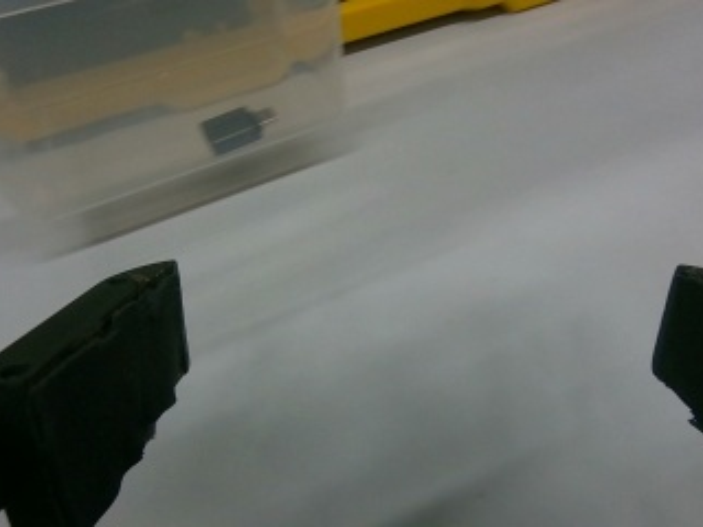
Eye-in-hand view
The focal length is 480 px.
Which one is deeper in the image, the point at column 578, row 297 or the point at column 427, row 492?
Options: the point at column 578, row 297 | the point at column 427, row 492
the point at column 578, row 297
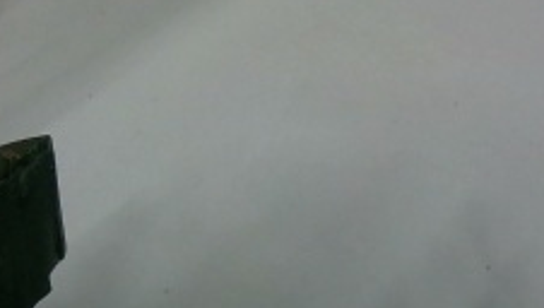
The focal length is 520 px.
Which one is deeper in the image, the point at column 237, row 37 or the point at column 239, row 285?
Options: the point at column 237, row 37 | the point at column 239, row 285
the point at column 237, row 37
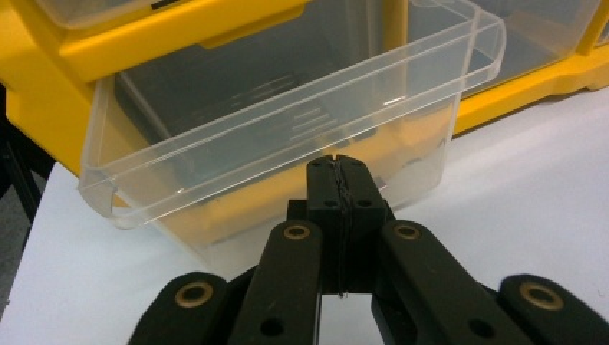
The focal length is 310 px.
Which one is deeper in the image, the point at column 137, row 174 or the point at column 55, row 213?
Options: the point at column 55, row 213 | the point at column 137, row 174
the point at column 55, row 213
